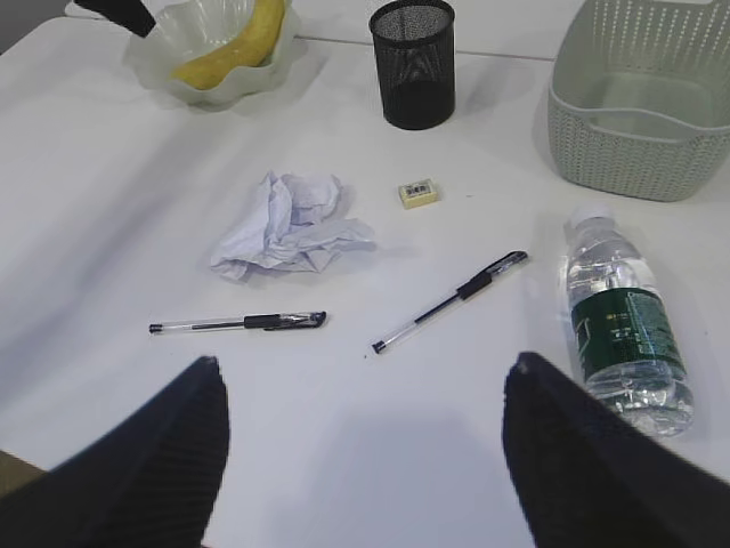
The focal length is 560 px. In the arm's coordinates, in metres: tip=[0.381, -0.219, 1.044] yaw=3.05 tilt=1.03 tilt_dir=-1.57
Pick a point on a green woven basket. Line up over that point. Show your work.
Green woven basket: pixel (639, 114)
Going straight down, the gripper lands at: (424, 543)
Offset right in the image ≈ 0.183 m
Offset up in the image ≈ 0.269 m
Image right, in the arm's axes = (cos(yaw), sin(yaw)) = (cos(3.05), sin(3.05)) = (-0.996, 0.091)
Image up, in the arm's axes = (-sin(yaw), cos(yaw)) = (-0.091, -0.996)
Move = offset right × image right + offset up × image up = 0.183 × (-0.996, 0.091) + 0.269 × (-0.091, -0.996) = (-0.207, -0.251) m
New position = tip + move = (0.381, -0.219) + (-0.207, -0.251) = (0.174, -0.470) m
Length of the move = √((-0.207)² + (-0.251)²) = 0.325 m
Lined up already (within 0.02 m)? 0.325 ≥ 0.02, so no
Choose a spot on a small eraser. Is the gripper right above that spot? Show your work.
Small eraser: pixel (419, 192)
Going straight down, the gripper lands at: (424, 543)
Offset right in the image ≈ 0.017 m
Offset up in the image ≈ 0.295 m
Image right, in the arm's axes = (cos(yaw), sin(yaw)) = (cos(3.05), sin(3.05)) = (-0.996, 0.091)
Image up, in the arm's axes = (-sin(yaw), cos(yaw)) = (-0.091, -0.996)
Move = offset right × image right + offset up × image up = 0.017 × (-0.996, 0.091) + 0.295 × (-0.091, -0.996) = (-0.044, -0.292) m
New position = tip + move = (0.381, -0.219) + (-0.044, -0.292) = (0.337, -0.511) m
Length of the move = √((-0.044)² + (-0.292)²) = 0.295 m
Lined up (within 0.02 m)? 0.295 ≥ 0.02, so no
